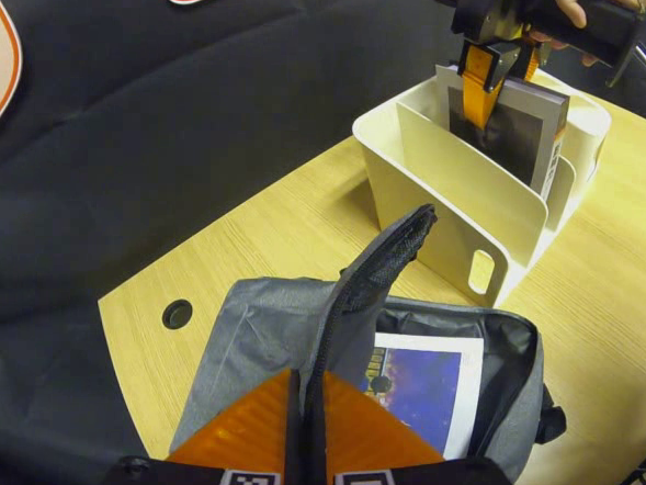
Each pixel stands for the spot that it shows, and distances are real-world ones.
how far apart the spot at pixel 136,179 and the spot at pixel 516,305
Around 57 cm

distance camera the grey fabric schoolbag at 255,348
Around 42 cm

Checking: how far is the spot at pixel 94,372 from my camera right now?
Around 54 cm

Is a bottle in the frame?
No

